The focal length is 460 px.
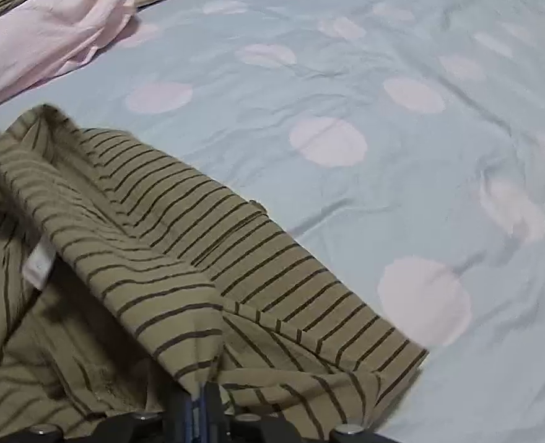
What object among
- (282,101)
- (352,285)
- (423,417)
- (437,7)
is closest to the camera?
(423,417)

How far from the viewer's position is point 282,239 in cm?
29.1

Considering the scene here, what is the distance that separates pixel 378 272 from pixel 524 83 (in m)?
0.425

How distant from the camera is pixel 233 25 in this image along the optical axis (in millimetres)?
595

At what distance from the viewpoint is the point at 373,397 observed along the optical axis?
20.4 cm

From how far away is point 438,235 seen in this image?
346 mm

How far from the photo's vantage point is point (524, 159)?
16.84 inches

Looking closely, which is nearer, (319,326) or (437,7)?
(319,326)

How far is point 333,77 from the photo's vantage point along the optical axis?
1.646 feet

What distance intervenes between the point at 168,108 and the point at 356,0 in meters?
0.432

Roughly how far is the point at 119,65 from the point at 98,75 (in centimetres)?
3.1

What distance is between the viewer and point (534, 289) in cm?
31.5

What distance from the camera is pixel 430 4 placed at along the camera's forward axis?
28.31 inches

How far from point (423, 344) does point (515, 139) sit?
0.294m

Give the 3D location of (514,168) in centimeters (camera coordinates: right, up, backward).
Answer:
(24.2, 5.9, -41.5)

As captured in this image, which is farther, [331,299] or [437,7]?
[437,7]

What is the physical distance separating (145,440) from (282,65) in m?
0.485

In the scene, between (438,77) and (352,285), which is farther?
(438,77)

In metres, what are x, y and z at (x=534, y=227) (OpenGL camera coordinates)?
(0.232, 0.002, -0.362)

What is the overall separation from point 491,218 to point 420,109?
0.514 feet

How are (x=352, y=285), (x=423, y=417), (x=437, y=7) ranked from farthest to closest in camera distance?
1. (x=437, y=7)
2. (x=352, y=285)
3. (x=423, y=417)

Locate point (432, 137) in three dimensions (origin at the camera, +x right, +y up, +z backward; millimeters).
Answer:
(159, 85, -436)

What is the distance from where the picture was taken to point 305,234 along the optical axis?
1.111ft
